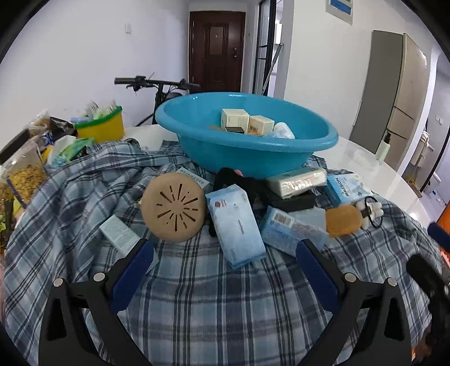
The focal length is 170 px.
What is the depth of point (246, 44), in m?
2.653
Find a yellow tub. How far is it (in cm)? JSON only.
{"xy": [99, 128], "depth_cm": 32.2}
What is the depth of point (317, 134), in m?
0.302
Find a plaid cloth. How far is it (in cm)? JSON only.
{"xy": [214, 304], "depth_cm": 14.7}
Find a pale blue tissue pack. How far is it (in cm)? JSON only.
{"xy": [236, 225], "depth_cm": 17.6}
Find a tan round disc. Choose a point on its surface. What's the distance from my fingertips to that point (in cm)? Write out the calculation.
Where the fingertips would meet: pixel (224, 235), depth ≈ 13.1 cm
Tan round disc: pixel (173, 207), depth ≈ 18.8 cm
Ahead = object depth − fingertip depth = 18.8 − 13.1 = 5.7 cm
Right of the fingertips ≈ -5.7 cm
Down from the fingertips ≈ -1.5 cm
Total distance = √(ahead² + right² + down²) = √(5.7² + (-5.7)² + (-1.5)²) = 8.2 cm
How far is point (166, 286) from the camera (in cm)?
15.2
